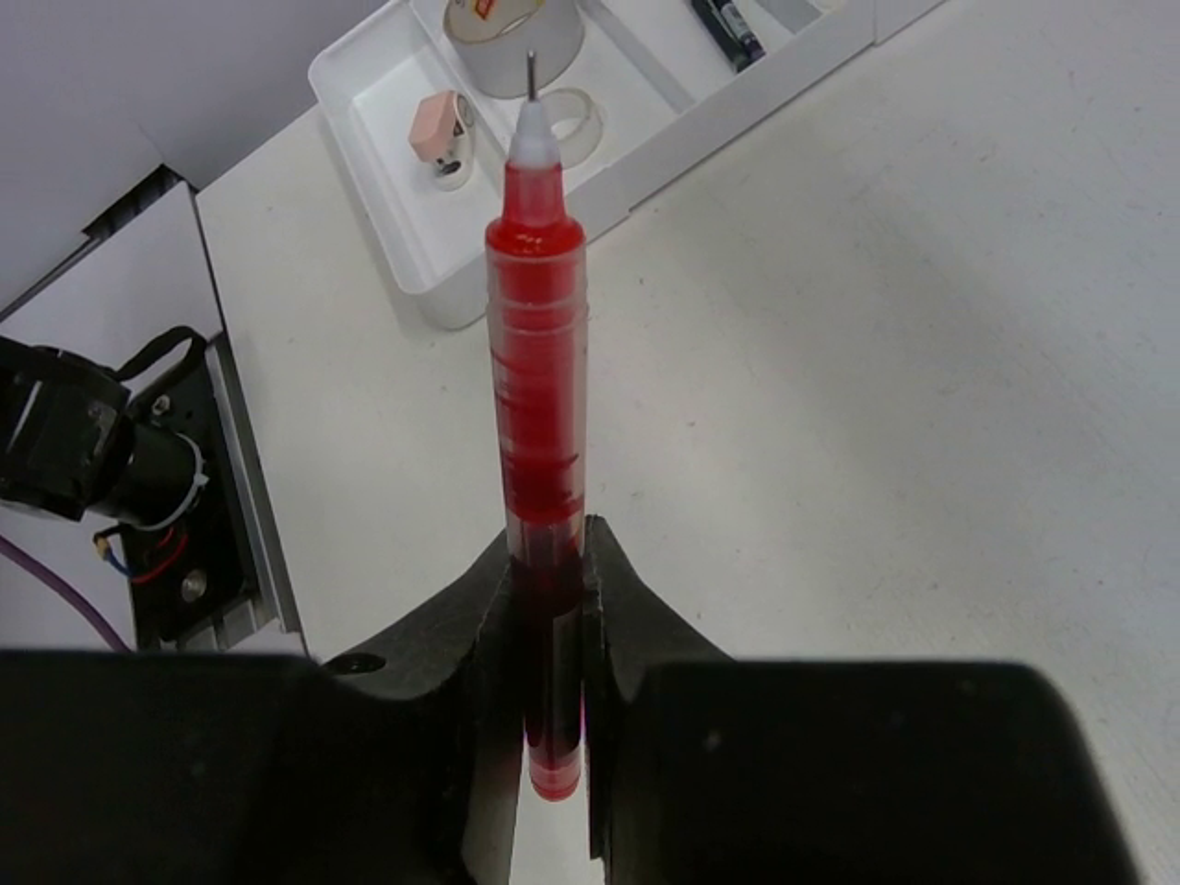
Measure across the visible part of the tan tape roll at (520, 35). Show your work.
Physical span ≈ 8.3 cm
Edge pixels: (454, 49), (579, 49)
Span in the image = 579 - 454 = 125 px
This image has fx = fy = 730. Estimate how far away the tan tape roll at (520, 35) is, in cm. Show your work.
Depth = focal length × physical span / span in the image = 730 × 8.3 / 125 = 48.5 cm
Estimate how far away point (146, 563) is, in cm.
45.3
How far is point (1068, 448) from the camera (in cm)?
29.8
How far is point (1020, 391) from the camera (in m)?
0.312
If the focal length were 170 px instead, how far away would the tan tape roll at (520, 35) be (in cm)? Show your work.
Depth = focal length × physical span / span in the image = 170 × 8.3 / 125 = 11.3 cm
